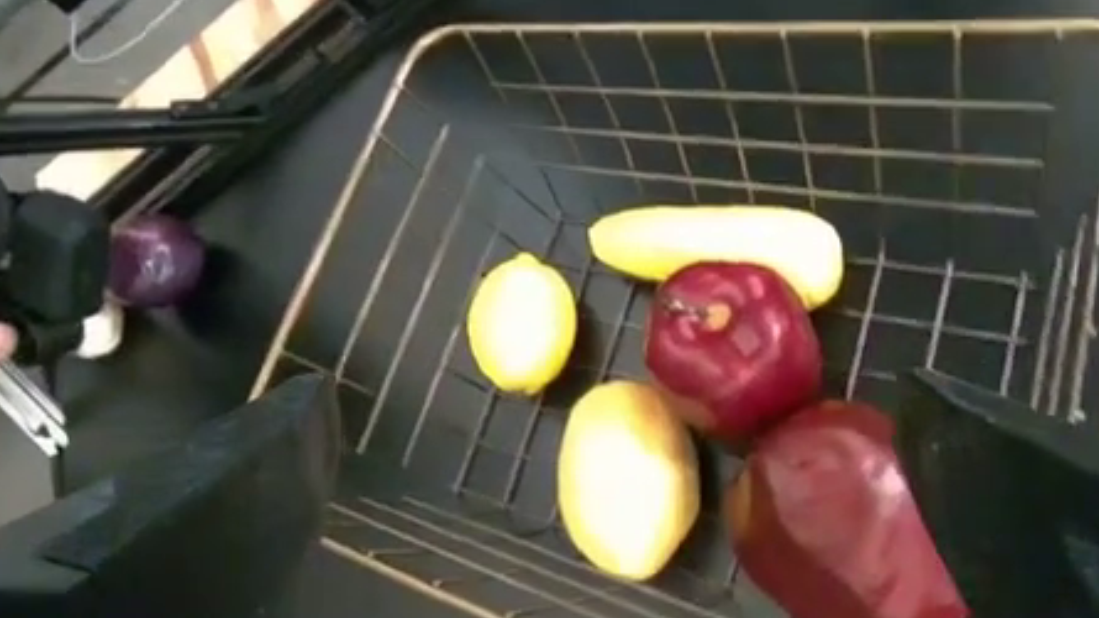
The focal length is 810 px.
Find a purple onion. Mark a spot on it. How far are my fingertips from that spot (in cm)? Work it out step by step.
Where the fingertips would meet: pixel (634, 406), depth ≈ 10.9 cm
Purple onion: pixel (156, 260), depth ≈ 53.1 cm
Forward = object depth - fingertip depth = 53.1 - 10.9 = 42.2 cm
Right of the fingertips ≈ -27.6 cm
Down from the fingertips ≈ -2.5 cm
Distance = sqrt(forward^2 + right^2 + down^2) = sqrt(42.2^2 + (-27.6)^2 + (-2.5)^2) = 50.5 cm
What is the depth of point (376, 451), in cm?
44.0
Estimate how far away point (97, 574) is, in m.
0.058
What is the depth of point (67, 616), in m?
0.055
